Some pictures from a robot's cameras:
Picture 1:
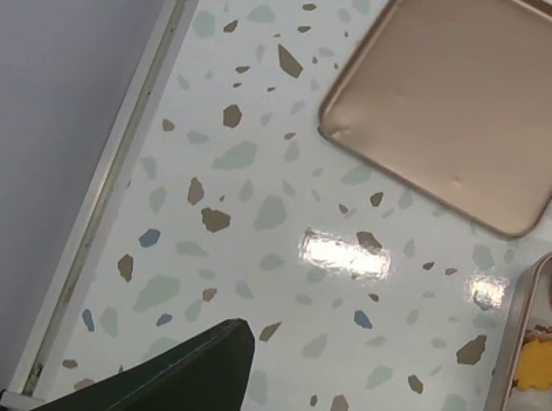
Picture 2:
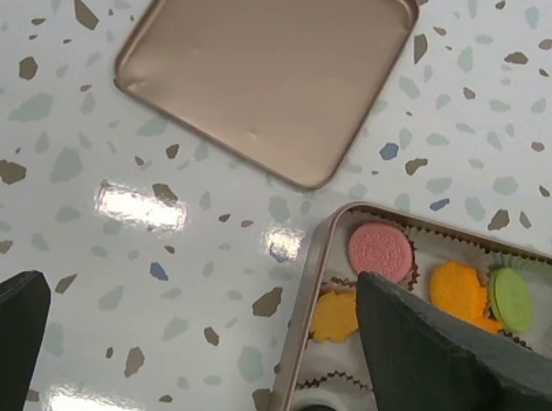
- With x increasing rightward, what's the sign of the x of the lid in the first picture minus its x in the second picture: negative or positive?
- Positive
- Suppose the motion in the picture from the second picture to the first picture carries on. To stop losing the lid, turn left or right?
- Right
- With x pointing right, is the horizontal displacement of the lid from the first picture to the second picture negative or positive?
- Negative
